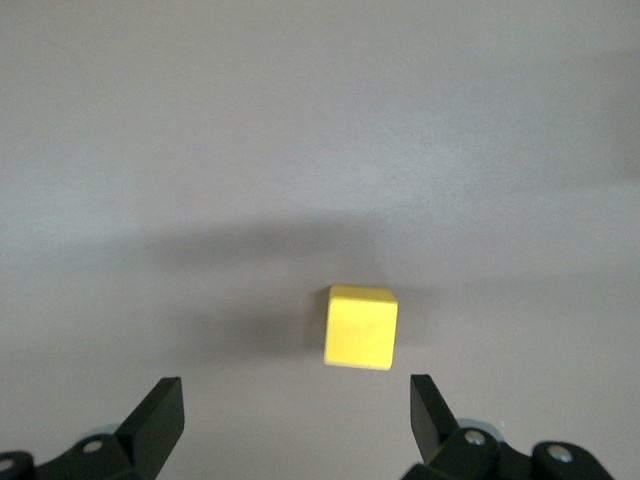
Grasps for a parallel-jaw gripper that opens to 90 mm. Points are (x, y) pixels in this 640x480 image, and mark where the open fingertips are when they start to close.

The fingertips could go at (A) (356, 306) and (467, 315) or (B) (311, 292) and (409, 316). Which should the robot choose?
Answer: B

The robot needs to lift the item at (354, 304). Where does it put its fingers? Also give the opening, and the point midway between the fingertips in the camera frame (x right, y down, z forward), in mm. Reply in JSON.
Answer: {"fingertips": [[312, 318], [402, 325]], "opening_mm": 71, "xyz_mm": [28, 63, 305]}

